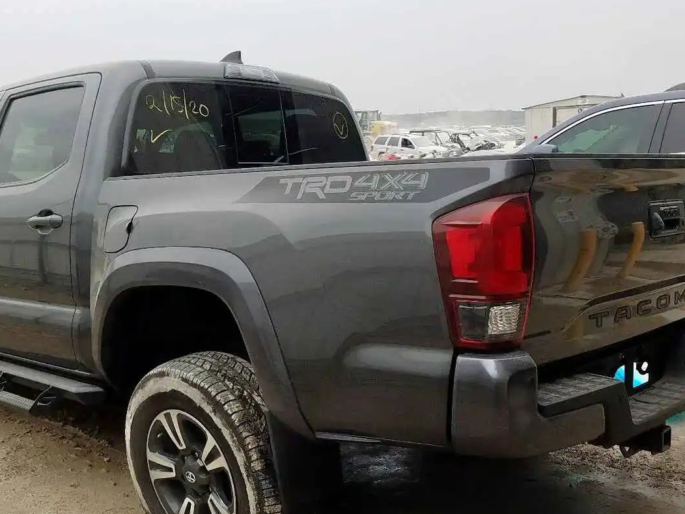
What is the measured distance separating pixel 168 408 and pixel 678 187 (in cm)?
192

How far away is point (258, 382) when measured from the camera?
2.53 m

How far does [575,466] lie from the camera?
370 centimetres

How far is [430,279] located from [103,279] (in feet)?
4.61

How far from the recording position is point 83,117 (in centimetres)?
329

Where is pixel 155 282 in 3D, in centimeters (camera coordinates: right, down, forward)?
(-66, 9, 277)

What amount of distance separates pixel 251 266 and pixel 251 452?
609mm

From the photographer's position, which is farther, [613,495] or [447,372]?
[613,495]

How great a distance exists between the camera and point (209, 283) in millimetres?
2607

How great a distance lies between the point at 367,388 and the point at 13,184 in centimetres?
215

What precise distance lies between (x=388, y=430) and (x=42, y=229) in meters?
1.81

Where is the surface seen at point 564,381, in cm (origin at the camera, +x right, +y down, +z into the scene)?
(65, 37, 238)

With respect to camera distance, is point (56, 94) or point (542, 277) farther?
point (56, 94)

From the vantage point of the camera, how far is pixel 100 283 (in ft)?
9.81

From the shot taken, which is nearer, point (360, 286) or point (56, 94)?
point (360, 286)

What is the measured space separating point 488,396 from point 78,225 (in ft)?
6.09

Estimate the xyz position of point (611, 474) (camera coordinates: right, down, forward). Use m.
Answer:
(1.20, 0.97, 3.60)

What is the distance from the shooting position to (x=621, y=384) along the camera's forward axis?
2.38m

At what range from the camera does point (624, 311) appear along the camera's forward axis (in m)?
2.57

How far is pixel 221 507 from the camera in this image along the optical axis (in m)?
2.70

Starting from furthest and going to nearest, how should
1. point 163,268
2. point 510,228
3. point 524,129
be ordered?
point 524,129 → point 163,268 → point 510,228

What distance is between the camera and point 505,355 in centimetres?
212

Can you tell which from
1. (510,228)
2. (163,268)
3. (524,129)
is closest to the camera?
(510,228)
